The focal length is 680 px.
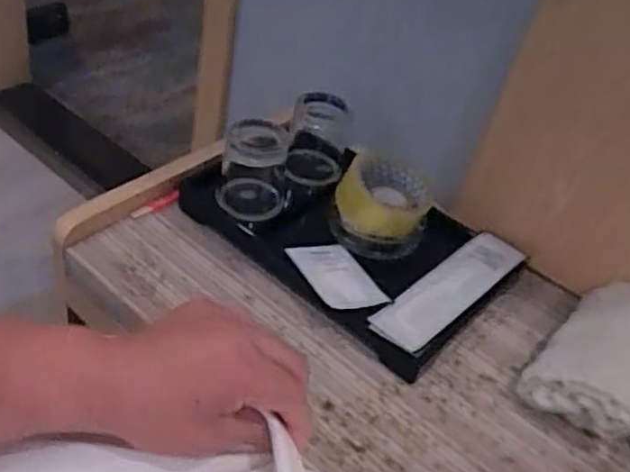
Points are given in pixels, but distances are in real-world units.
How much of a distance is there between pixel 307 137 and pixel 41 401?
0.58 m

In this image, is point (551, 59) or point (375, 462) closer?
point (375, 462)

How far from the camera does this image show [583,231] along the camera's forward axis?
753mm

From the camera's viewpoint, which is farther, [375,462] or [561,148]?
[561,148]

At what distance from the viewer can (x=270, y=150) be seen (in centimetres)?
72.8

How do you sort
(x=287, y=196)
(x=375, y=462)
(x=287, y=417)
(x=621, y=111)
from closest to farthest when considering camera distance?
(x=287, y=417)
(x=375, y=462)
(x=621, y=111)
(x=287, y=196)

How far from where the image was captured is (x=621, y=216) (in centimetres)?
72.6

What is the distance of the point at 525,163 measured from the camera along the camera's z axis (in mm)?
762

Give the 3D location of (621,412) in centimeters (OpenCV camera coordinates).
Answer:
(24.8, 14.5, 60.0)

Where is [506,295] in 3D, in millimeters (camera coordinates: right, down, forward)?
(200, 64, 762)

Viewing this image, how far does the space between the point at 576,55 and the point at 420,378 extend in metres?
0.35

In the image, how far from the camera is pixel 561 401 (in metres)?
0.63

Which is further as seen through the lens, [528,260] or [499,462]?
[528,260]

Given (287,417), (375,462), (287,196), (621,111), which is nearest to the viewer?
(287,417)

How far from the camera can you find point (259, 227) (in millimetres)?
758

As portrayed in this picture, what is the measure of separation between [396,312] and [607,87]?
0.29 metres

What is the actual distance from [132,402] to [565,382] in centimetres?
42.6

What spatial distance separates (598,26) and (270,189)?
36.3 centimetres

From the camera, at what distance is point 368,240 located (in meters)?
0.74

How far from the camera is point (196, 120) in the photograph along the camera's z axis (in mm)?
1658

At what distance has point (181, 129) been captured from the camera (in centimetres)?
167.7

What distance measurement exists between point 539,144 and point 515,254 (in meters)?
0.12

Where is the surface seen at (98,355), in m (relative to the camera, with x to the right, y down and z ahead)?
(-0.109, 0.060, 0.328)
